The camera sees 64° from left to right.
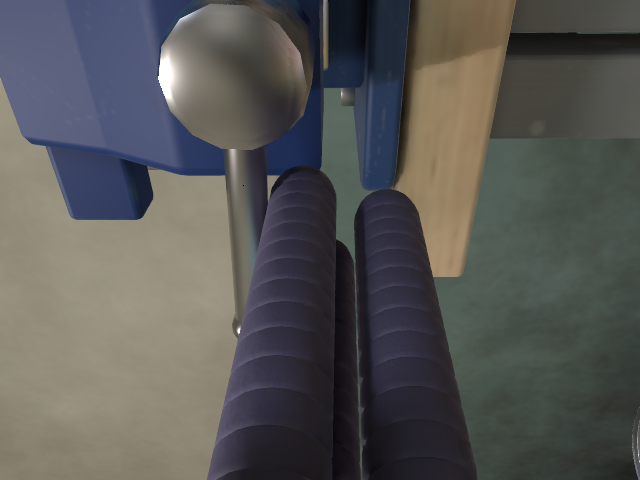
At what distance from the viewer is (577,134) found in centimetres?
26.6

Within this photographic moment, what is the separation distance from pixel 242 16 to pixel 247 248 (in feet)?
0.184

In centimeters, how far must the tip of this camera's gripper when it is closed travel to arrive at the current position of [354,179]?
78.8

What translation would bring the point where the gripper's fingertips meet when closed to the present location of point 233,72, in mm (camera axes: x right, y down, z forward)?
(-21, -24, -46)

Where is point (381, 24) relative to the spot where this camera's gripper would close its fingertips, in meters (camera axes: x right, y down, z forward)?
(0.017, -0.068, 0.037)

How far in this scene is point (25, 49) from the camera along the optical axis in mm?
141

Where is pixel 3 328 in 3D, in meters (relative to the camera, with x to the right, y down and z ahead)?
(-0.723, 0.202, 1.159)

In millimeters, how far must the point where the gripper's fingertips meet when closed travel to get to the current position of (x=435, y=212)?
99

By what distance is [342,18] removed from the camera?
194mm

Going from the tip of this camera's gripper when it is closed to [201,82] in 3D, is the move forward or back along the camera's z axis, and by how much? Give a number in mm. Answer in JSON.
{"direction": "back", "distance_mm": 45}

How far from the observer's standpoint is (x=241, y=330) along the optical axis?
3.40 inches

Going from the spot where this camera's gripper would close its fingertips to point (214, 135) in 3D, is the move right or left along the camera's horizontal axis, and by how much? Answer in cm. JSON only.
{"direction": "left", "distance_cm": 2.6}

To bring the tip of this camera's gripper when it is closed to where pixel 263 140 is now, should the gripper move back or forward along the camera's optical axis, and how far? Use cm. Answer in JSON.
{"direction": "back", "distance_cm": 3.8}

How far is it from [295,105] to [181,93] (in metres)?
0.022

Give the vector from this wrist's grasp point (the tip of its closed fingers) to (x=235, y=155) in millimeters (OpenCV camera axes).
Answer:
(-24, -11, -28)

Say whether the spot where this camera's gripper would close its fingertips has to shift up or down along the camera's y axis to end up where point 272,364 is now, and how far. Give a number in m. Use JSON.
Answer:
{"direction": "down", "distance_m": 0.026}

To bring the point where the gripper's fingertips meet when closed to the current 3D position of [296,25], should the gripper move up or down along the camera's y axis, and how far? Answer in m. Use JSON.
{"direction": "up", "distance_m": 0.034}

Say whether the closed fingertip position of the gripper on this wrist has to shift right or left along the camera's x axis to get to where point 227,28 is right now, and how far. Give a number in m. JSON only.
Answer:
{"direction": "left", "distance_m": 0.021}

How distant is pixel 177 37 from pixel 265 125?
2.2 cm

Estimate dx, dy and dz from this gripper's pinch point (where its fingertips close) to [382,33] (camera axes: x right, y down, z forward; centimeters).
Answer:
(1.7, -6.6, 3.9)
